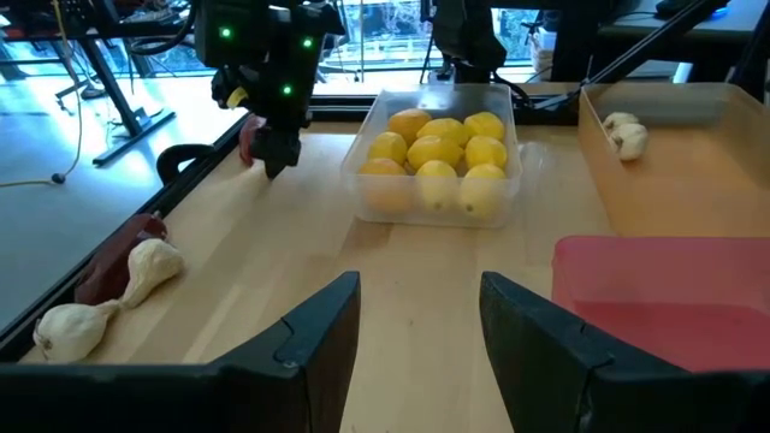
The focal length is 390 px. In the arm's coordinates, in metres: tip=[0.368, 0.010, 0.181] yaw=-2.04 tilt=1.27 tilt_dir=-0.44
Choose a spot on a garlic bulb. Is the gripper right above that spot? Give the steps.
Garlic bulb: pixel (67, 334)
Going straight down, the gripper lands: below the image
Error right in the image ≈ -0.282 m
Error up in the image ≈ 0.115 m
Image right, in the arm's axes = (cos(yaw), sin(yaw)) = (cos(-2.04), sin(-2.04)) = (-0.452, -0.892)
Image up, in the arm's axes = (-sin(yaw), cos(yaw)) = (0.892, -0.452)
Move = error right × image right + error up × image up = -0.282 × (-0.452, -0.892) + 0.115 × (0.892, -0.452) = (0.230, 0.200) m
New position = tip + move = (0.368, 0.010) + (0.230, 0.200) = (0.598, 0.210) m
Distance to move = √(0.230² + 0.200²) = 0.305 m
Lined up (within 0.02 m)? 0.305 ≥ 0.02, so no
